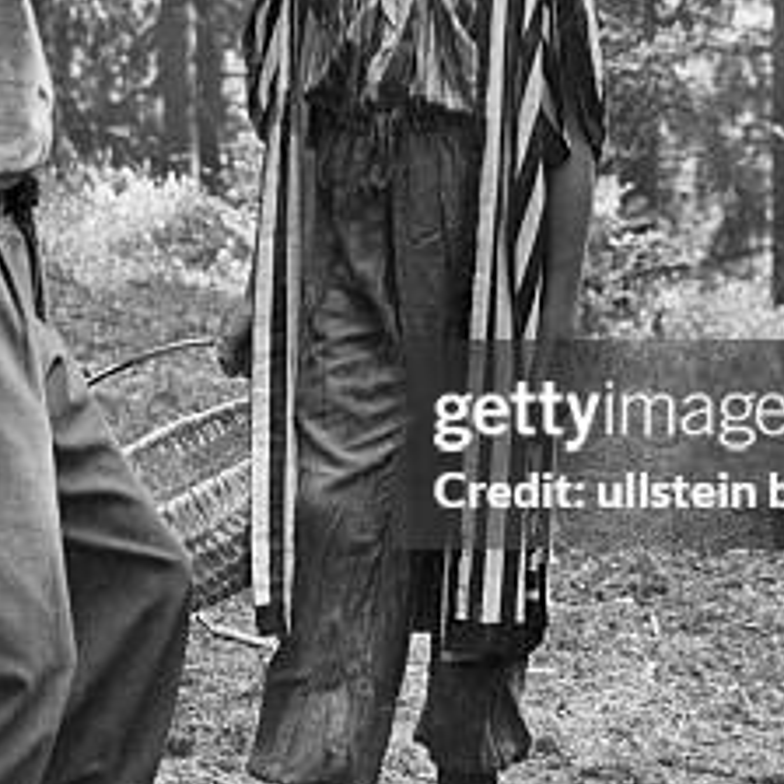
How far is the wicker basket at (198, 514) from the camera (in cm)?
450.0
